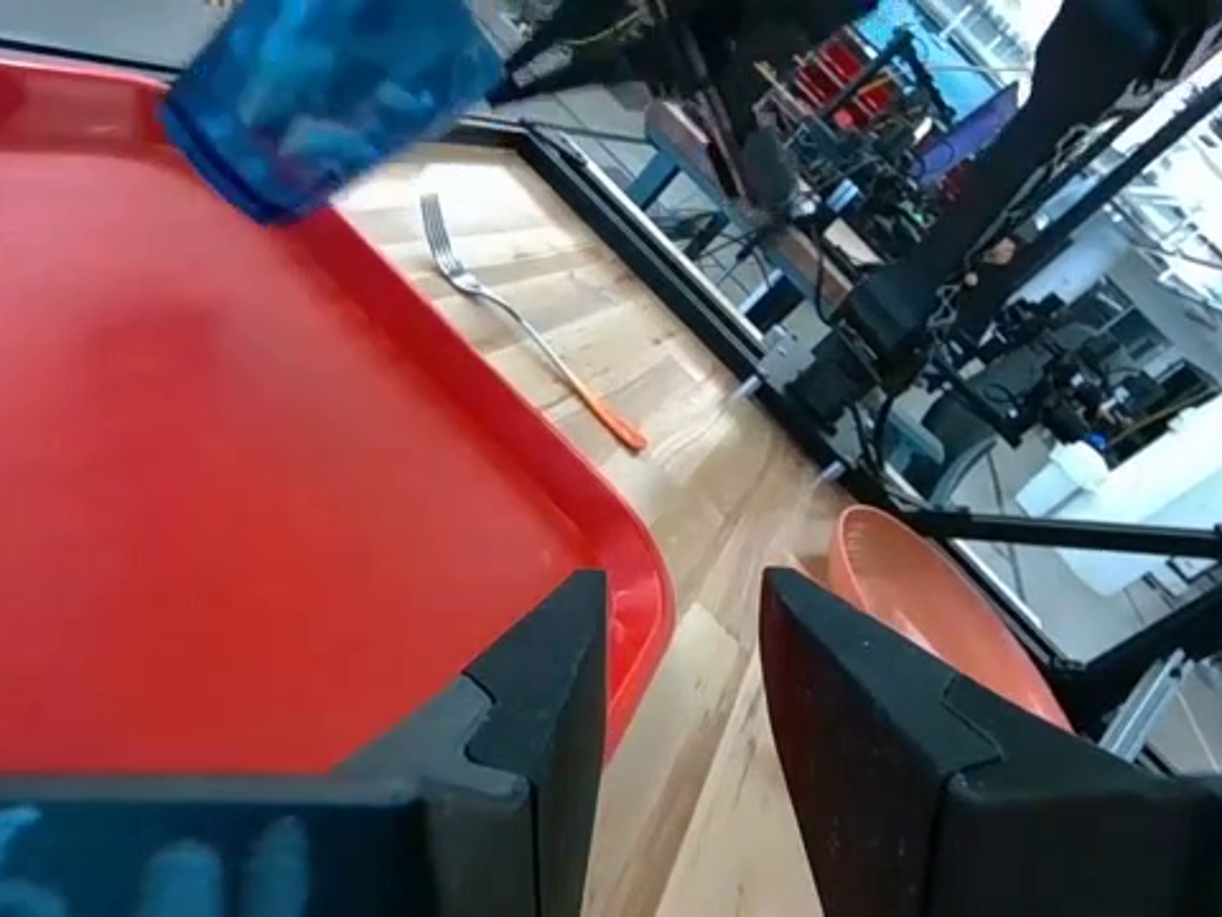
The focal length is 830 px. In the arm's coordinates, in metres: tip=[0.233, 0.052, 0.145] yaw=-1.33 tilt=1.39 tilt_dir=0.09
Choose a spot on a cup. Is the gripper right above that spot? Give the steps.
Cup: at (337, 90)
Where the gripper would land: below the picture
Gap right in the picture ≈ -0.105 m
Gap up in the picture ≈ 0.244 m
Picture right, in the arm's axes = (cos(yaw), sin(yaw)) = (cos(-1.33), sin(-1.33)) = (0.238, -0.971)
Picture up, in the arm's axes = (-sin(yaw), cos(yaw)) = (0.971, 0.238)
Move = gap right × picture right + gap up × picture up = -0.105 × (0.238, -0.971) + 0.244 × (0.971, 0.238) = (0.212, 0.160) m
New position = tip + move = (0.233, 0.052) + (0.212, 0.160) = (0.445, 0.212) m
Length of the move = √(0.212² + 0.160²) = 0.266 m
Lined up (within 0.02 m)? 0.266 ≥ 0.02, so no
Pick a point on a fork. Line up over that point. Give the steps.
Fork: at (525, 334)
Where the gripper would land: below the picture
Gap right in the picture ≈ 0.035 m
Gap up in the picture ≈ 0.401 m
Picture right, in the arm's axes = (cos(yaw), sin(yaw)) = (cos(-1.33), sin(-1.33)) = (0.238, -0.971)
Picture up, in the arm's axes = (-sin(yaw), cos(yaw)) = (0.971, 0.238)
Move = gap right × picture right + gap up × picture up = 0.035 × (0.238, -0.971) + 0.401 × (0.971, 0.238) = (0.398, 0.061) m
New position = tip + move = (0.233, 0.052) + (0.398, 0.061) = (0.631, 0.113) m
Length of the move = √(0.398² + 0.061²) = 0.403 m
Lined up already (within 0.02 m)? 0.403 ≥ 0.02, so no
